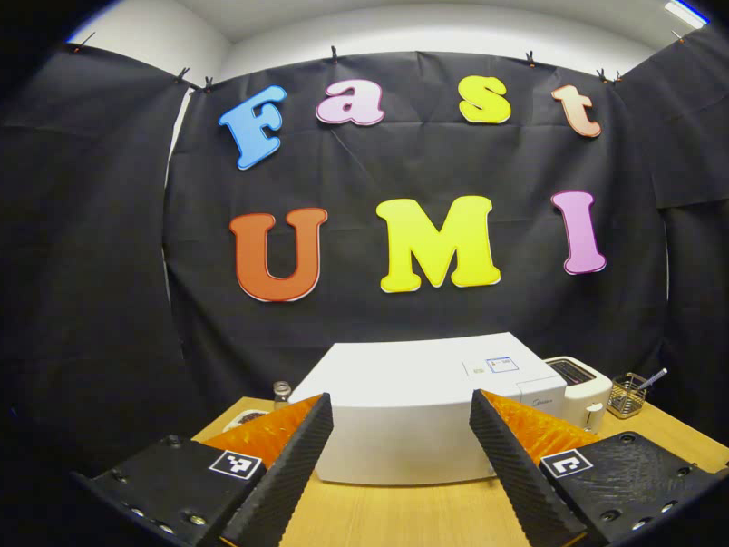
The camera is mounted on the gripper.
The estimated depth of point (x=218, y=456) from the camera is 7 centimeters.
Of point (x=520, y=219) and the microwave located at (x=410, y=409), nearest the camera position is the microwave located at (x=410, y=409).
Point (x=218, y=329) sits 79 centimeters from the camera.
